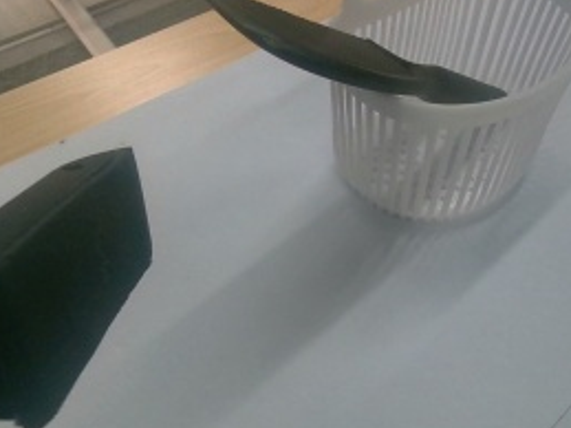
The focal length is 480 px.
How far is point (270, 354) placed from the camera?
0.738 feet

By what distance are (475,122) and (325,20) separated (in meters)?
0.229

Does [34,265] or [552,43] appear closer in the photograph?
[34,265]

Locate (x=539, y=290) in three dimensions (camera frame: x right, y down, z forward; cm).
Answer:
(12.9, 3.9, 22.8)

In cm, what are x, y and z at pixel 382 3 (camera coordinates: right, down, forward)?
(4.7, -10.3, 22.7)

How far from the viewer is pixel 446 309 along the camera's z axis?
0.228 meters

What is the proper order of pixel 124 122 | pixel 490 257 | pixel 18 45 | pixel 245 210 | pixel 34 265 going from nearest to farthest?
pixel 34 265 < pixel 490 257 < pixel 245 210 < pixel 124 122 < pixel 18 45

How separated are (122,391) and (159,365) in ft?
0.060

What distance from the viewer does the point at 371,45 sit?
0.720 feet

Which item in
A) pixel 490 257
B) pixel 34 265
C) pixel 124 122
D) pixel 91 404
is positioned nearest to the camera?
pixel 34 265

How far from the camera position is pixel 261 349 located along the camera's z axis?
0.744ft

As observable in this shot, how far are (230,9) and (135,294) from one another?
155 mm

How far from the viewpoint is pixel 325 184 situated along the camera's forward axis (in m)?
0.281

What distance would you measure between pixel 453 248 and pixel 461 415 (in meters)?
0.086

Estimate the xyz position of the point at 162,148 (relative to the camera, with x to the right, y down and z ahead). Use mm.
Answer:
(-75, -41, 309)

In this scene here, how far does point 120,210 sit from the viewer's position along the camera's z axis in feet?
0.273

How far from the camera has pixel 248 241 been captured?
263 millimetres

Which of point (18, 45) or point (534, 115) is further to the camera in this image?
point (18, 45)

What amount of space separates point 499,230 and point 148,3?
152.6cm

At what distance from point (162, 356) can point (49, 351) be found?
170mm

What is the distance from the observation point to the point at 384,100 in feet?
0.625

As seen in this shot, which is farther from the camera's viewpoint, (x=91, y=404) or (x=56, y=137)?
(x=56, y=137)

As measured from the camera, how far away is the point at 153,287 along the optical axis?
25.2 centimetres
